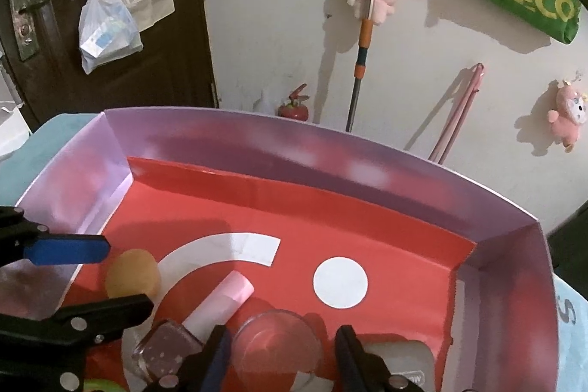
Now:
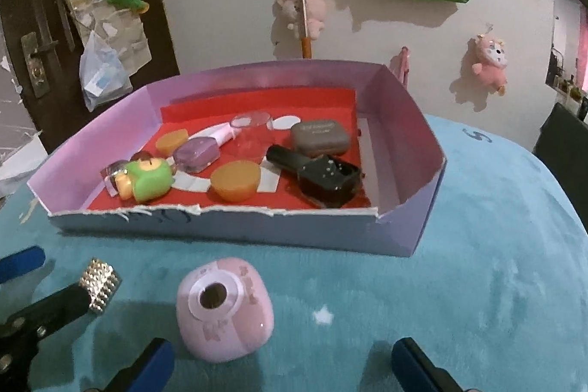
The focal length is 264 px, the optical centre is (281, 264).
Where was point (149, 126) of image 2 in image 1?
[113, 186]
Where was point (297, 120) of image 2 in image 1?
[363, 281]
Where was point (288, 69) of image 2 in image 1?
[379, 164]
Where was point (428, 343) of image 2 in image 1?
out of view
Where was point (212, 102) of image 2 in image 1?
[212, 178]
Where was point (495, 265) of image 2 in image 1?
out of view
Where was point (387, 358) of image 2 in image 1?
out of view
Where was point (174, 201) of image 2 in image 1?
out of view
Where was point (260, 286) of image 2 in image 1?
out of view
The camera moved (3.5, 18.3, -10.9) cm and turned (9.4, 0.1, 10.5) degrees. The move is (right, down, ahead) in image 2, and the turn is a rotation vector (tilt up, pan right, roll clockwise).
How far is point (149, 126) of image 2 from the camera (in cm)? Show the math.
Match in image 1: (113, 186)
Lens distortion: too large to triangulate
Estimated depth: about 29.7 cm
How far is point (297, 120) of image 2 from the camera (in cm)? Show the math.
Match in image 1: (363, 281)
Lens distortion: too large to triangulate
Estimated depth: about 25.8 cm
